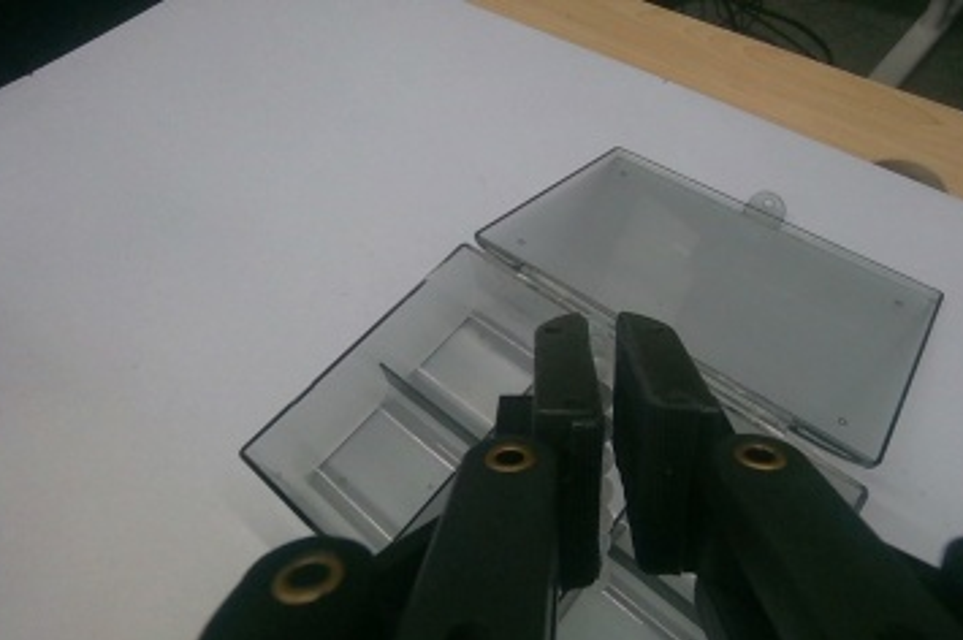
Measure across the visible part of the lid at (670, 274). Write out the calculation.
Actual size ≈ 20.4 cm
Edges: (521, 206), (906, 381)
Size in the image = √((906 − 521)² + (381 − 206)²) = 423 px
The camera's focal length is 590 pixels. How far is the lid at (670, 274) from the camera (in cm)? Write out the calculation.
Depth = focal length × actual size / size in the image = 590 × 20.4 / 423 = 28.5 cm
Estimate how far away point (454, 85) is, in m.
0.40
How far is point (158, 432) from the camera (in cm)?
27.1
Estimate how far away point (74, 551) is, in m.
0.24
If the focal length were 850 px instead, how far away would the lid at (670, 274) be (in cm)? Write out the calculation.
Depth = focal length × actual size / size in the image = 850 × 20.4 / 423 = 41.0 cm
